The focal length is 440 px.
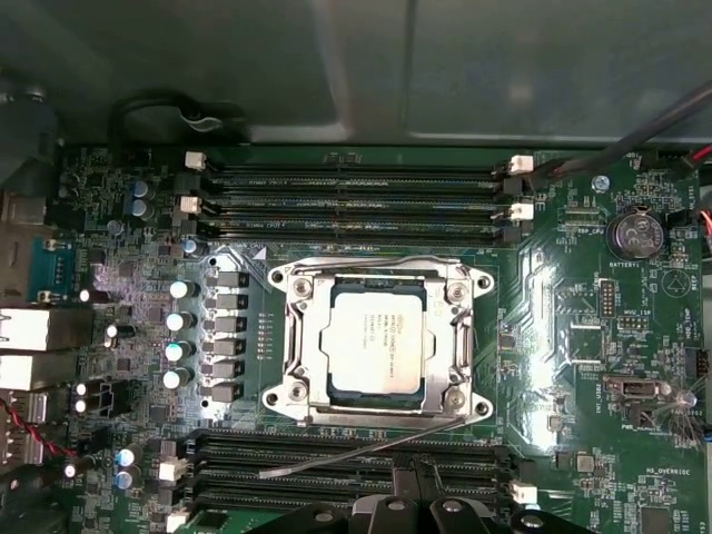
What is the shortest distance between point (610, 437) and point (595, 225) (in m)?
0.094

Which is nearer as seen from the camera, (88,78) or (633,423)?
(88,78)

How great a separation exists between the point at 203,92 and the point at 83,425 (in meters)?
0.162

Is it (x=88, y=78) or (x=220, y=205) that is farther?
(x=220, y=205)

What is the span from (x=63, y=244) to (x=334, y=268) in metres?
0.133

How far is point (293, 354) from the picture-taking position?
200 millimetres

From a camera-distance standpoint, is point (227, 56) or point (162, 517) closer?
point (227, 56)

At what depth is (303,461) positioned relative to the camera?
19.6 centimetres

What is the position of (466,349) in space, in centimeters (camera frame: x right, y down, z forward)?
(4.8, 3.4, 19.2)

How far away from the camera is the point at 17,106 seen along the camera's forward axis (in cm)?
16.2

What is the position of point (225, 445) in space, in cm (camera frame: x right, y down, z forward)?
(-5.9, 7.9, 19.9)

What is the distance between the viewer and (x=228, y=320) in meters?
0.200

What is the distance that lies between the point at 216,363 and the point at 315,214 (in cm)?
8.1

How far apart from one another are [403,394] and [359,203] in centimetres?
8.8

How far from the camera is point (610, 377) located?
7.57 inches

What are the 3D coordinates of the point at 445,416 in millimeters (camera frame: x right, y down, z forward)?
(39, 63, 193)

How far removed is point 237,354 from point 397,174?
4.33 inches

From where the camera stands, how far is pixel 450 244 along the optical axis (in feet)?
0.658

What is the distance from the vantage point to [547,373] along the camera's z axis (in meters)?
0.195

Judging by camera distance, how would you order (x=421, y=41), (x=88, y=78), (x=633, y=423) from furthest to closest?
(x=633, y=423), (x=88, y=78), (x=421, y=41)

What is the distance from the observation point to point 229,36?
13.5 centimetres

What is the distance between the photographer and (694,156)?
17.5 centimetres

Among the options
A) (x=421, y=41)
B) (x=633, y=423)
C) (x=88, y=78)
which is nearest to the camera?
(x=421, y=41)
